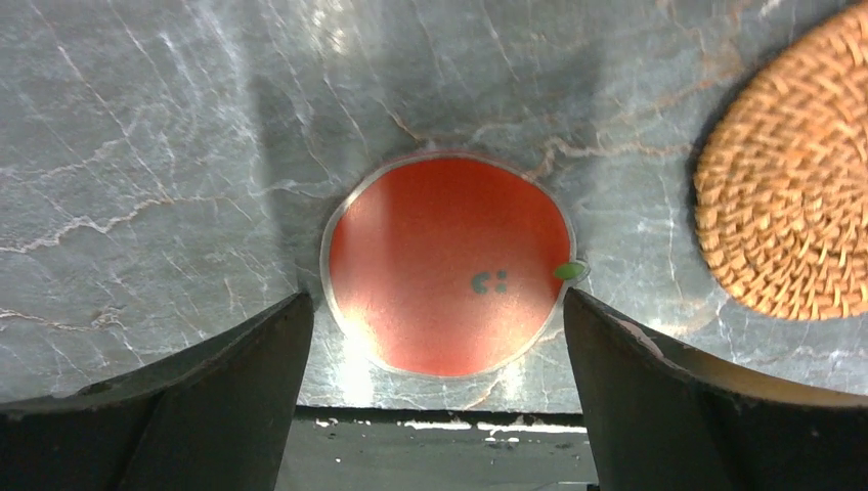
<question>In the camera image, which side of the brown coaster located at <782, 173> is the hand on: right or left?
A: left B: right</question>
<answer>A</answer>
<question>Quick one: in the image, is the red coaster located at <447, 240> right of the brown coaster located at <782, 173> or left of it?
A: left B: right</question>
<answer>A</answer>
